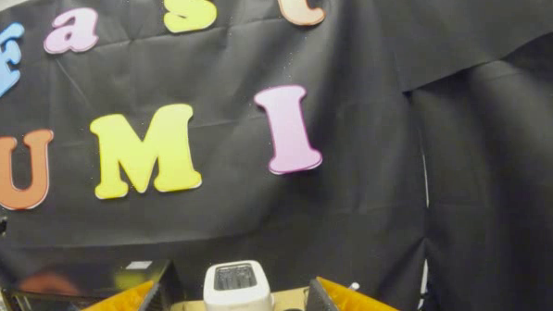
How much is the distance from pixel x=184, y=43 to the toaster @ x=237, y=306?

~88.9 centimeters

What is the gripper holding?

Nothing

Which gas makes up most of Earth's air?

Nitrogen

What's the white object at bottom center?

A toaster

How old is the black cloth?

I can't tell the cloth's age from the photo.

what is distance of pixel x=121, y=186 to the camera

~81.6 centimeters

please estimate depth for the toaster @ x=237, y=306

~45.8 centimeters

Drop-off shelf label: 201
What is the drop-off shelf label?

201

